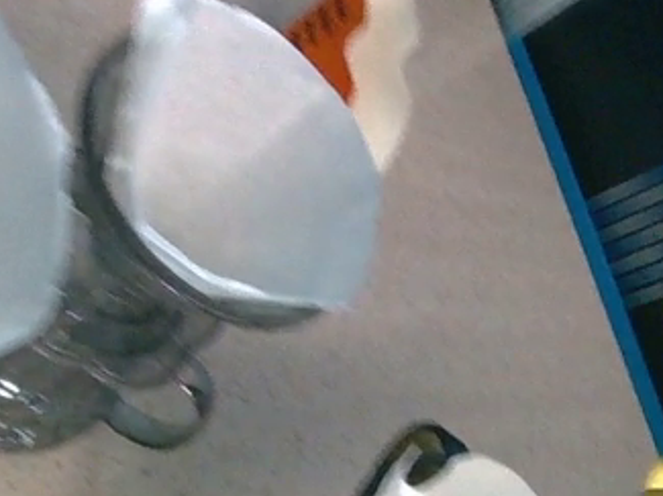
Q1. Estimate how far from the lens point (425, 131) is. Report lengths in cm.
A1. Looks like 70.4 cm.

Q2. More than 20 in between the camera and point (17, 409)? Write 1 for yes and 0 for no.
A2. 0

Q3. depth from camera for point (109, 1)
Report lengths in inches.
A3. Around 19.2 in.

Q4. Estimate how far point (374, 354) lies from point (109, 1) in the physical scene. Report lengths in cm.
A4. I get 28.5 cm.

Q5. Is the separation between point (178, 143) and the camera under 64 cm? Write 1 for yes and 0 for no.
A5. 1

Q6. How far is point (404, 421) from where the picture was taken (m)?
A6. About 0.526 m from the camera.

